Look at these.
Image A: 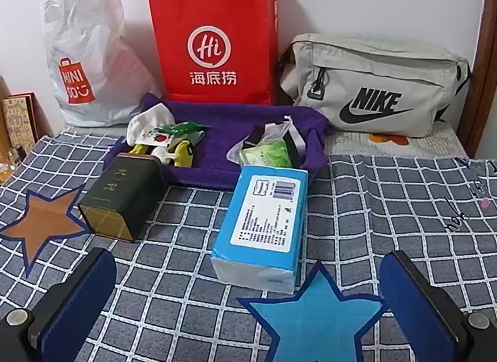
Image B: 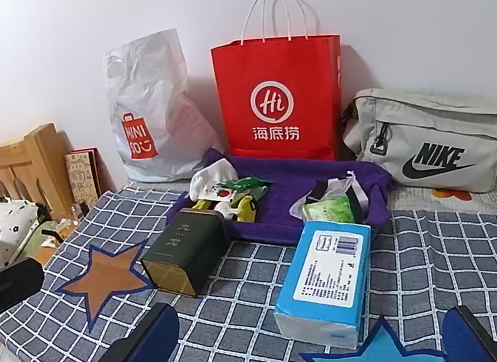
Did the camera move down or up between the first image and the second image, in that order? up
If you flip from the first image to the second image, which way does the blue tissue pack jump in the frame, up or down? down
